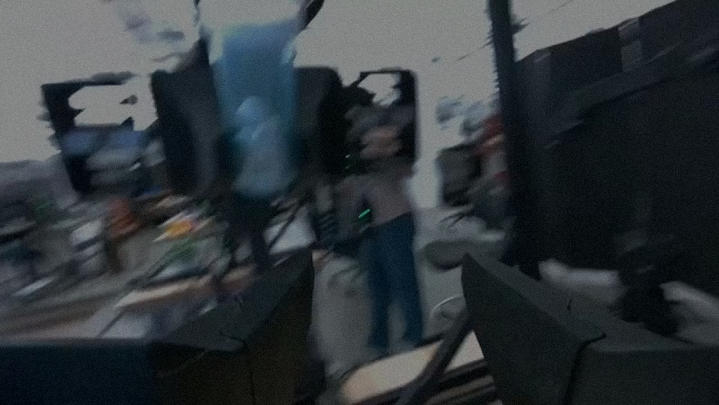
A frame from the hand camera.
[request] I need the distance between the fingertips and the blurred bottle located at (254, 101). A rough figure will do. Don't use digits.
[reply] twelve centimetres
